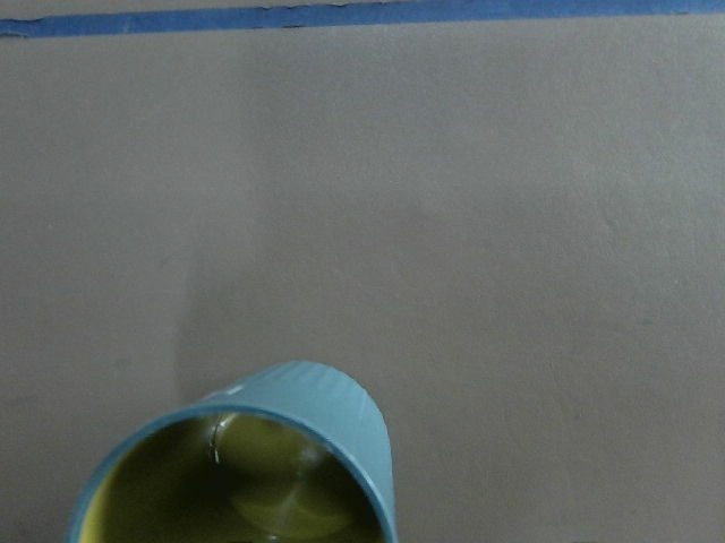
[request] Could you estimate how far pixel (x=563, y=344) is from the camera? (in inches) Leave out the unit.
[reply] 8.8
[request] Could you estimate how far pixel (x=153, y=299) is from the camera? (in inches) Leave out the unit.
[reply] 9.2
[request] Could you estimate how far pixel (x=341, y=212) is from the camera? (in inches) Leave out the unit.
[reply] 9.1
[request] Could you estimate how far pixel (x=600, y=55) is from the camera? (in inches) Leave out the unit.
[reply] 9.0
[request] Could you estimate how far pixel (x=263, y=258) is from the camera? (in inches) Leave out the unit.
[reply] 9.1
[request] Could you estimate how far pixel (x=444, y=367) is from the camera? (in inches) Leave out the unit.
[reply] 8.9
